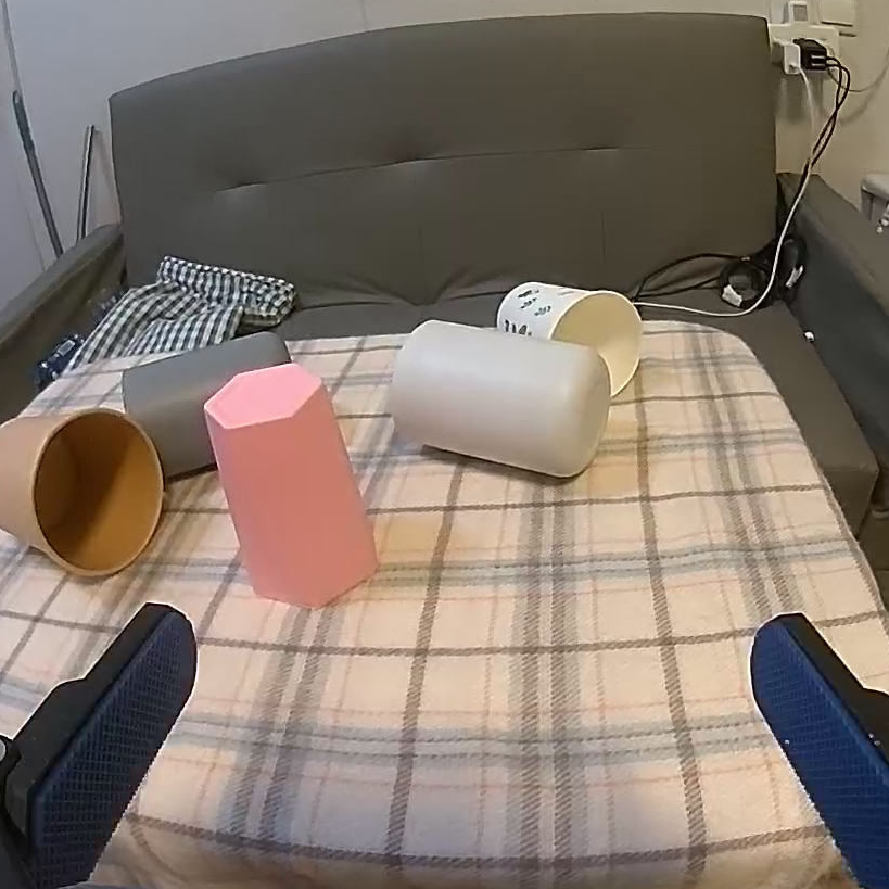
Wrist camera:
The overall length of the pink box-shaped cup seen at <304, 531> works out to 4.3 inches.
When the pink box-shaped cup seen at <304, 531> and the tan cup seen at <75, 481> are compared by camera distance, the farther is the tan cup.
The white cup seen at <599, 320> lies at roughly 15.5 inches from the camera.
